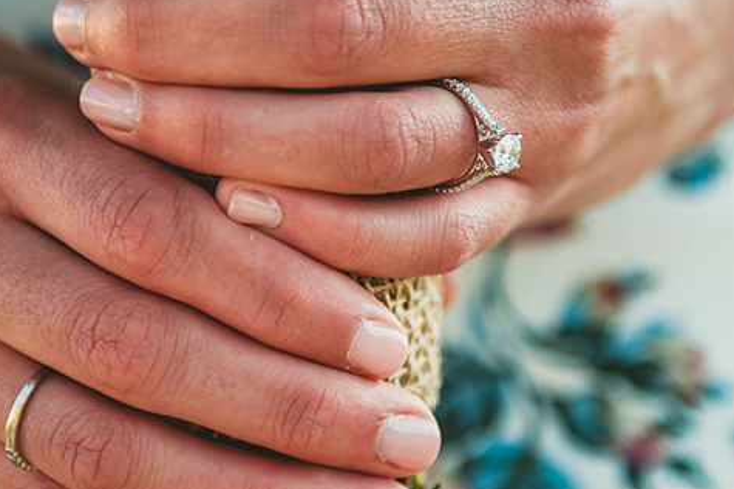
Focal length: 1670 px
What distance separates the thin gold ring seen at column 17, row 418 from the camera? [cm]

30.3 centimetres.

